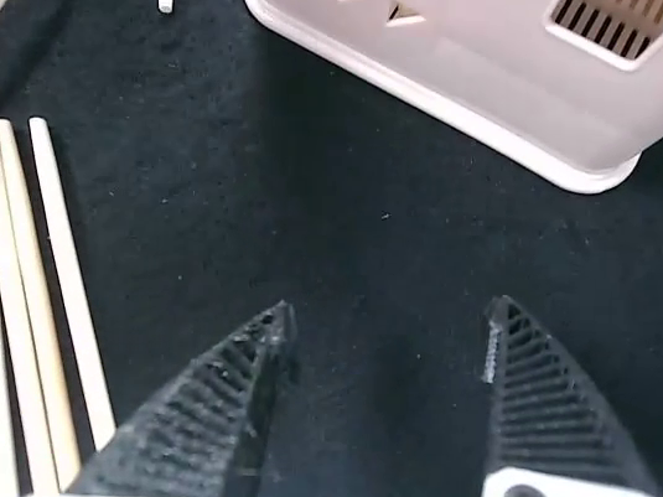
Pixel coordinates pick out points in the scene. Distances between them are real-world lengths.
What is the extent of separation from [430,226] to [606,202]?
0.060 metres

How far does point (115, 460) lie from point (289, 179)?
11.1 cm

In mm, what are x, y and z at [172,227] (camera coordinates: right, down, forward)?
(-49, -6, 176)

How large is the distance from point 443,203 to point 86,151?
115 millimetres

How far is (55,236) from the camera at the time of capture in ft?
0.569

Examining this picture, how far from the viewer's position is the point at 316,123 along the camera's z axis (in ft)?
0.613

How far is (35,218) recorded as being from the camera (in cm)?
17.5

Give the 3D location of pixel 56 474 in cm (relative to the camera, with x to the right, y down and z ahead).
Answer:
(-7.4, 6.1, 15.4)

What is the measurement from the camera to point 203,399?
0.330 feet

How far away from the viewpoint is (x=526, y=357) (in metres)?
0.110

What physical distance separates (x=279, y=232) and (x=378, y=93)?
60 mm

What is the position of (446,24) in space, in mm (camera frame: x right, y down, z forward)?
(32, -63, 156)

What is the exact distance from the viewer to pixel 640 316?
0.173m

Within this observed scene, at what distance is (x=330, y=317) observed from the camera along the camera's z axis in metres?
0.170

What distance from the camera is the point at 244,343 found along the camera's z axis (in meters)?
0.116

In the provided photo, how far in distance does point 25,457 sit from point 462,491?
121 millimetres

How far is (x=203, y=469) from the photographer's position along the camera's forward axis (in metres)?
0.087

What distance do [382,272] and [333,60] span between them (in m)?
0.076
